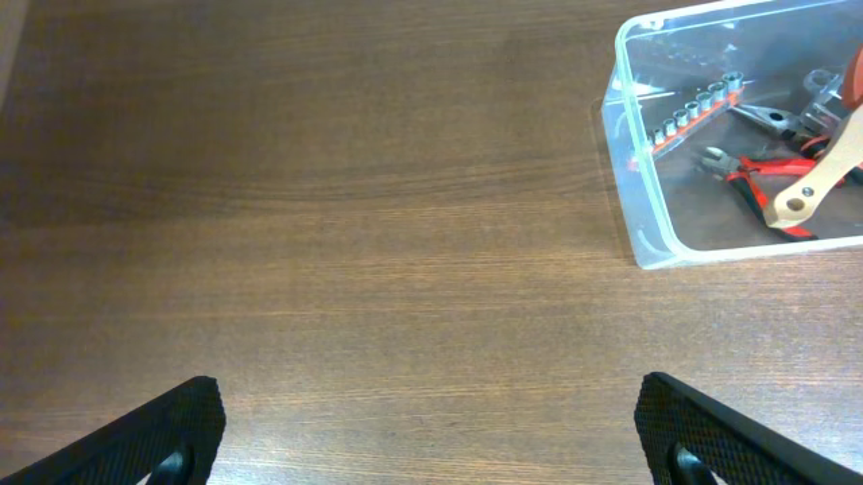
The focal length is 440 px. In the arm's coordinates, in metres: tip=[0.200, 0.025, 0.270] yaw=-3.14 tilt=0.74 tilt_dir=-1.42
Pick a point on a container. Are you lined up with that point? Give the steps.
Container: at (774, 41)
Spot straight below the gripper: (474, 375)
Offset right in the image: about 0.245 m
Offset up in the image: about 0.258 m
Image right, in the arm's axes = (cos(yaw), sin(yaw)) = (cos(-3.14), sin(-3.14)) = (-1.000, -0.002)
Image up, in the arm's axes = (-sin(yaw), cos(yaw)) = (0.002, -1.000)
Move = offset right * image right + offset up * image up = 0.245 * (-1.000, -0.002) + 0.258 * (0.002, -1.000) = (-0.244, -0.258) m
Goal = tip + move = (0.200, 0.025) + (-0.244, -0.258) = (-0.044, -0.233) m
Distance to move = sqrt((-0.244)^2 + (-0.258)^2) = 0.355 m
Lined up (within 0.02 m)? 0.355 >= 0.02, so no
